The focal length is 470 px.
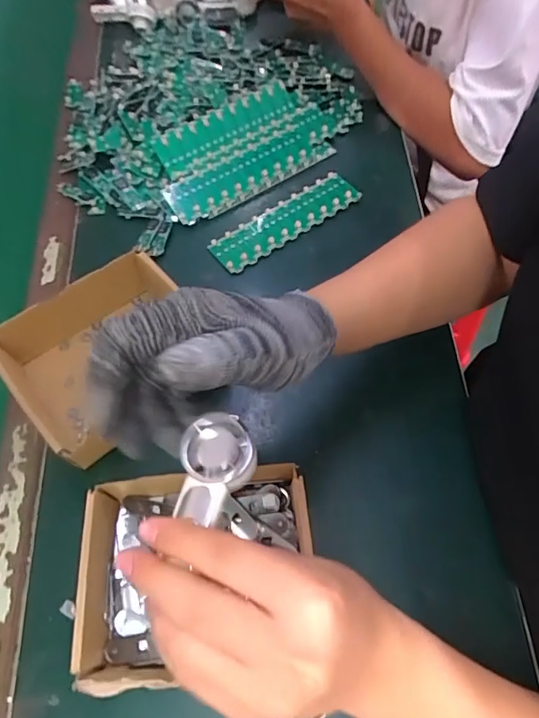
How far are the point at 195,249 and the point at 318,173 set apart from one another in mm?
180

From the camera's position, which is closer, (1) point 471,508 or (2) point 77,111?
(1) point 471,508

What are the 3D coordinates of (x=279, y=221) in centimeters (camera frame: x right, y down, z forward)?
(1.4, -14.8, 54.9)

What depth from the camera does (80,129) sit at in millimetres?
607

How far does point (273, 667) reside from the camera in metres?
0.188

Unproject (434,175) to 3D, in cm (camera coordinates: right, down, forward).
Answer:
(25.5, -27.1, 74.5)

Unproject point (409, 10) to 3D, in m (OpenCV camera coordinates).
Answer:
(0.183, -0.437, 0.653)

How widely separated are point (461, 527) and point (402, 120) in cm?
51.8

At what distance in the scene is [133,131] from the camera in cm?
59.4

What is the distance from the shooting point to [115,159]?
588 millimetres

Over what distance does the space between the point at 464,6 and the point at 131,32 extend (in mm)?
421

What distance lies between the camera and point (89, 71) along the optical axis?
76.2 centimetres

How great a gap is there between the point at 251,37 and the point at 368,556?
2.257 feet

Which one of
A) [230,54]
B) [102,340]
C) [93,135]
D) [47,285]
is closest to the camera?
[102,340]

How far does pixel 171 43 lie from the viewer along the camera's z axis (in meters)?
0.689

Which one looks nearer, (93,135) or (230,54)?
(93,135)

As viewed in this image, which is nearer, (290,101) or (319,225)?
(319,225)

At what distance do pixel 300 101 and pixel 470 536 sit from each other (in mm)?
555

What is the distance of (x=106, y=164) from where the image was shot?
585 millimetres

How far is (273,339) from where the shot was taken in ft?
0.820

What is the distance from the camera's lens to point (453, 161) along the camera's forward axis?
630 millimetres

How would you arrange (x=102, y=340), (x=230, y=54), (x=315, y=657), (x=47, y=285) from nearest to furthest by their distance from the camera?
(x=315, y=657), (x=102, y=340), (x=47, y=285), (x=230, y=54)

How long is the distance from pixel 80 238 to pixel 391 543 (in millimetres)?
452
